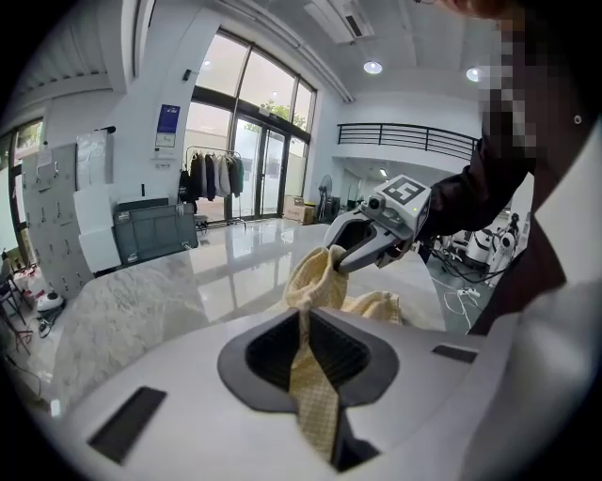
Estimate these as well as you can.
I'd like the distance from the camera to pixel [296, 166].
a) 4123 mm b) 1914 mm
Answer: a)
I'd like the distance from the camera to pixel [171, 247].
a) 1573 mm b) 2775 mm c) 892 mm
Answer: a)
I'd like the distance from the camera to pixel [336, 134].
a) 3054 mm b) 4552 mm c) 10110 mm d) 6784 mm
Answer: b)
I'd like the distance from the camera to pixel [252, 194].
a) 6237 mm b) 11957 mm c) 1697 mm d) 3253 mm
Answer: d)
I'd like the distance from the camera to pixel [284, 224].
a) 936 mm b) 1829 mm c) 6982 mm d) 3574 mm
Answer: d)
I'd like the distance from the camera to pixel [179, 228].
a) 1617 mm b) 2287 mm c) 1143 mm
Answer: a)
